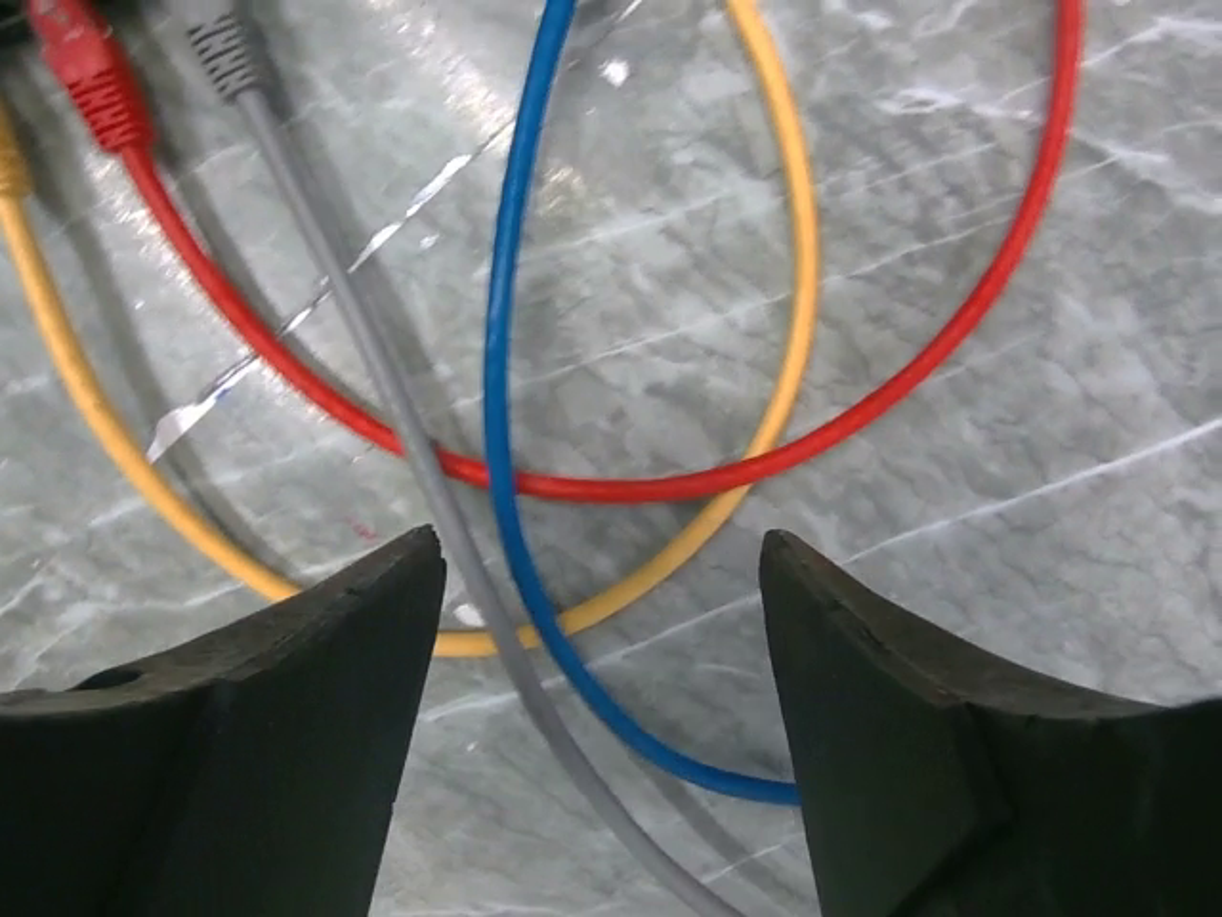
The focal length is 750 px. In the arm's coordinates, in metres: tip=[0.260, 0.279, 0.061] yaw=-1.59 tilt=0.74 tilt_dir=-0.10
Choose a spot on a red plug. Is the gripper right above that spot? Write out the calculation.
Red plug: at (83, 52)
Spot straight below the gripper: (594, 506)
Error right in the picture ≈ -0.107 m
Error up in the picture ≈ 0.100 m
Picture right, in the arm's axes = (cos(yaw), sin(yaw)) = (cos(-1.59), sin(-1.59)) = (-0.019, -1.000)
Picture up, in the arm's axes = (-sin(yaw), cos(yaw)) = (1.000, -0.019)
Move = error right * picture right + error up * picture up = -0.107 * (-0.019, -1.000) + 0.100 * (1.000, -0.019) = (0.102, 0.105) m
Target = tip + move = (0.260, 0.279) + (0.102, 0.105) = (0.362, 0.384) m
Length of the move = sqrt(0.102^2 + 0.105^2) = 0.146 m
Lined up (within 0.02 m)? 0.146 >= 0.02, so no
